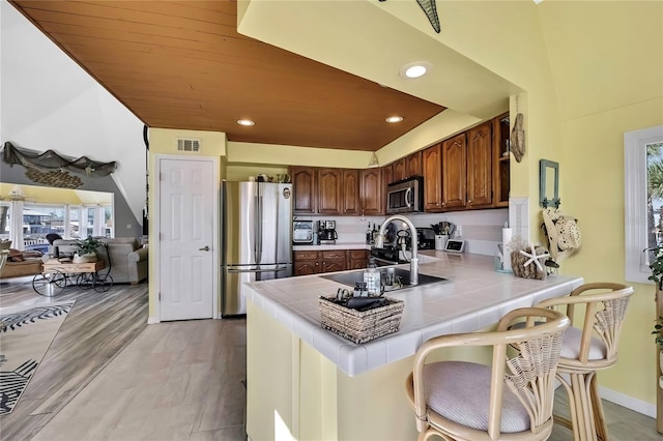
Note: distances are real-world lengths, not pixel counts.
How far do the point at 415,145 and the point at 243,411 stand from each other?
3155 mm

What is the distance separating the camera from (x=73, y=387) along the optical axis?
7.37ft

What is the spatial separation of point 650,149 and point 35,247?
12.0 meters

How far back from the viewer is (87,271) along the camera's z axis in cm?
529

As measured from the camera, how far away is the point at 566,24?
6.38 feet

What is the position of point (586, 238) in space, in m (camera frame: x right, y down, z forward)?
(1.96, 0.14, 2.21)

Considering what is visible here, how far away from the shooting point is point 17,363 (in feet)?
8.60

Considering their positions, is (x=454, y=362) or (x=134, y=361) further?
(x=134, y=361)

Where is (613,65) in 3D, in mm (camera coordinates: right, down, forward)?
(1871, -1027, 1915)

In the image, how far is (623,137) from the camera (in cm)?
201

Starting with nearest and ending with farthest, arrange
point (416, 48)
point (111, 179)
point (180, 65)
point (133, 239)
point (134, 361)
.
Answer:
point (416, 48) → point (180, 65) → point (134, 361) → point (133, 239) → point (111, 179)

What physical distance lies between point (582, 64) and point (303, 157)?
3247mm

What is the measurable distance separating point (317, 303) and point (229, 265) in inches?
113

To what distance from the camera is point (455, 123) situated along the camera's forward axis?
111 inches

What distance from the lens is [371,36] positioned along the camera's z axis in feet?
4.40

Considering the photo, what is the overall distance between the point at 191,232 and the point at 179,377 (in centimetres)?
187

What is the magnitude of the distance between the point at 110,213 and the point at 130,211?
1.82ft

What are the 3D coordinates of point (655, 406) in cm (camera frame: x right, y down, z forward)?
(213, 122, 190)

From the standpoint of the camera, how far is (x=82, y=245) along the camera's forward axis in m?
5.54

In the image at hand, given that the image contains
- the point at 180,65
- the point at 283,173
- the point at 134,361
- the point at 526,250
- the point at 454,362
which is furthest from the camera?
the point at 283,173

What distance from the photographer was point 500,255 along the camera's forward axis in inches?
78.2

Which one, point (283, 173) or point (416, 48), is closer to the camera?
point (416, 48)

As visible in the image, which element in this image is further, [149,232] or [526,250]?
[149,232]
